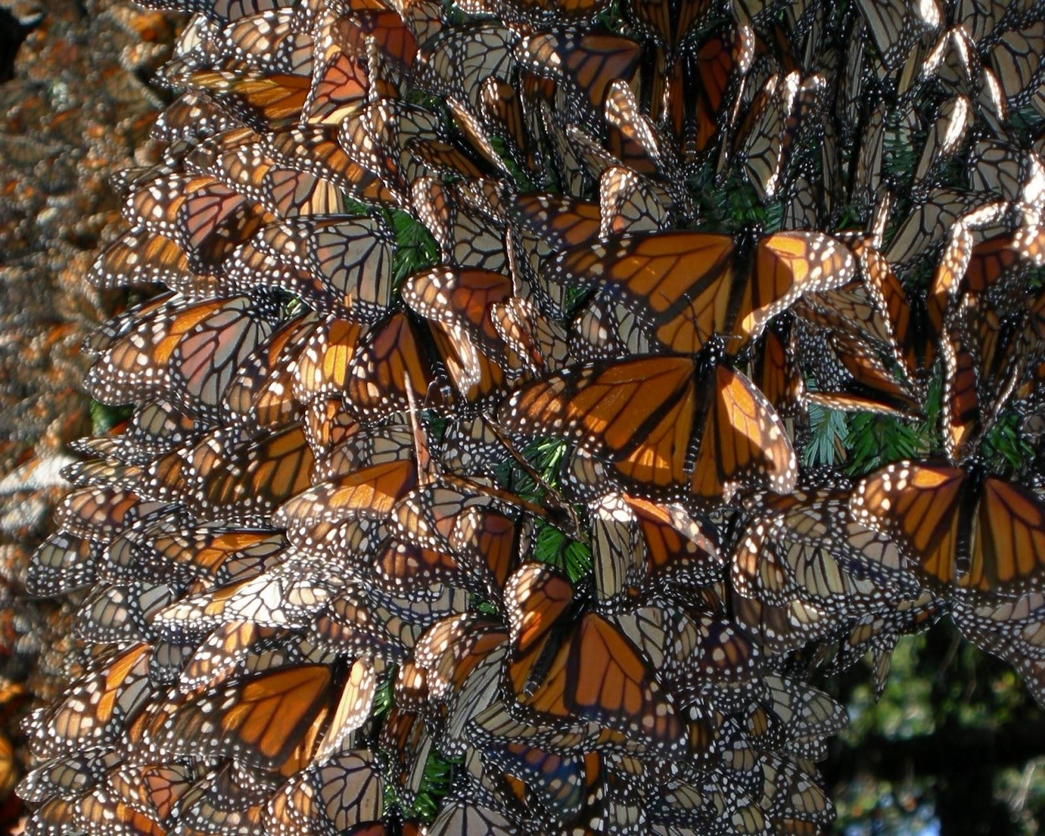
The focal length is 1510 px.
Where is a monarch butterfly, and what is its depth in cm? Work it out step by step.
Pixel: (705, 287)
Edges: (550, 278), (855, 272)
Size in the image = √((855 - 550)² + (278 - 272)²) = 305 px
Actual size ≈ 8.6 cm
Depth = focal length × actual size / size in the image = 1510 × 8.6 / 305 = 42.6 cm
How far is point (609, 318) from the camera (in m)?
0.444
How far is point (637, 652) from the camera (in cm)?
45.6
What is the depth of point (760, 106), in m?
0.441
